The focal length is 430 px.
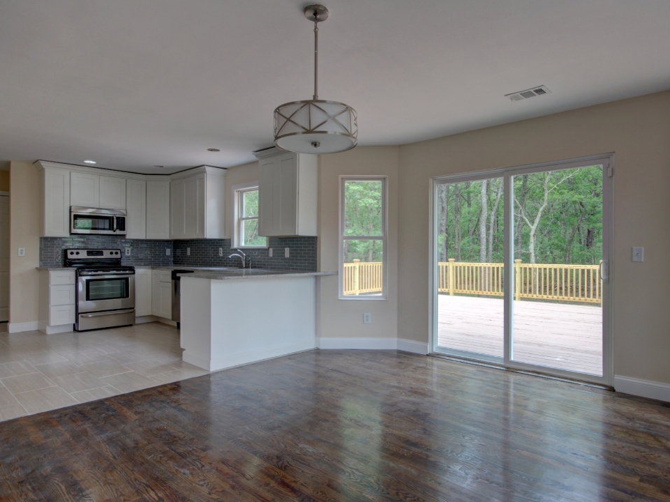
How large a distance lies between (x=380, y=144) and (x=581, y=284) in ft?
8.12

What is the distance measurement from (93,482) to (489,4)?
302 centimetres

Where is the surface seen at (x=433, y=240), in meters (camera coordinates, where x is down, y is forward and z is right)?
(-0.11, 4.58, 1.05)

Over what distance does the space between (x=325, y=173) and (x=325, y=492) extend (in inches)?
139

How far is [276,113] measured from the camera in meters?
2.19

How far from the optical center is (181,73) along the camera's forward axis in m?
3.00

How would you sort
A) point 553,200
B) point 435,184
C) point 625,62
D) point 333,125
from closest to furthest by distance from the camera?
point 333,125
point 625,62
point 553,200
point 435,184

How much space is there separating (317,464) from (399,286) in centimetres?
274

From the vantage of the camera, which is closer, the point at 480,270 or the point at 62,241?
the point at 480,270

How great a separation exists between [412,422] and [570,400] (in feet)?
4.27

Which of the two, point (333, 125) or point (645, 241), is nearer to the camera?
point (333, 125)

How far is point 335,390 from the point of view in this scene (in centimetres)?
343

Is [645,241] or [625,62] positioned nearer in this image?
[625,62]

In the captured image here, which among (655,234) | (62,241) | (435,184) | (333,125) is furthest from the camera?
(62,241)

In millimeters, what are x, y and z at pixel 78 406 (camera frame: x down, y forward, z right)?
(1110, 3163, -1819)

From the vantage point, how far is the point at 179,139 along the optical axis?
15.6 feet

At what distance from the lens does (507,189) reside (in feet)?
13.2

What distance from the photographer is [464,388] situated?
11.4ft

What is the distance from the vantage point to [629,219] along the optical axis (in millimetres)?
3314

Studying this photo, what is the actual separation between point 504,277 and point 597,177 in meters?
1.17

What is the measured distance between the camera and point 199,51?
2.67 meters

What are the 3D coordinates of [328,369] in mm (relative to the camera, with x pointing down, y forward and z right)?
(1106, 4060, -58)

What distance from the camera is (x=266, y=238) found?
578cm
